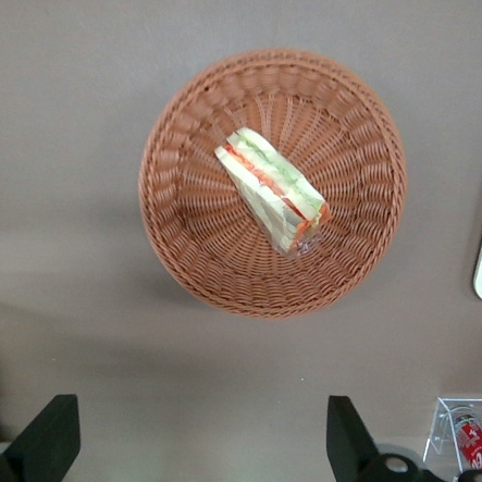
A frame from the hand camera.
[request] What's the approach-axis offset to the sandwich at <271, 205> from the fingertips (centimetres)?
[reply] In the pointing direction, the distance still to close between the jaws and the sandwich at <271, 205> is 26.2 centimetres.
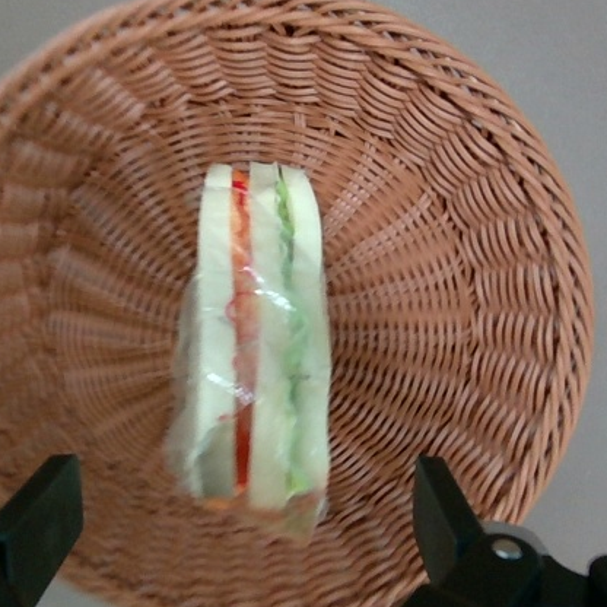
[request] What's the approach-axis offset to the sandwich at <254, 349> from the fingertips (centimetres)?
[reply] In the pointing direction, the distance still to close between the jaws and the sandwich at <254, 349> is 3.4 centimetres.
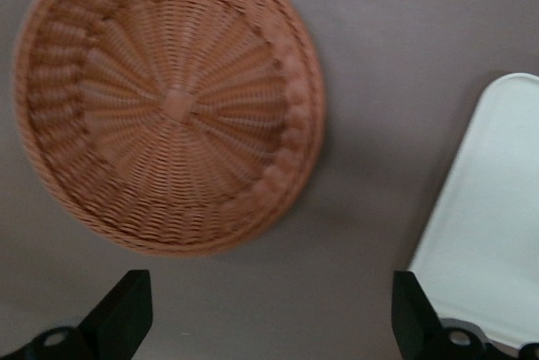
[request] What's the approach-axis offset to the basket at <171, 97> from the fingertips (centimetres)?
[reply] In the pointing direction, the distance still to close between the jaws and the basket at <171, 97> is 26.5 centimetres.
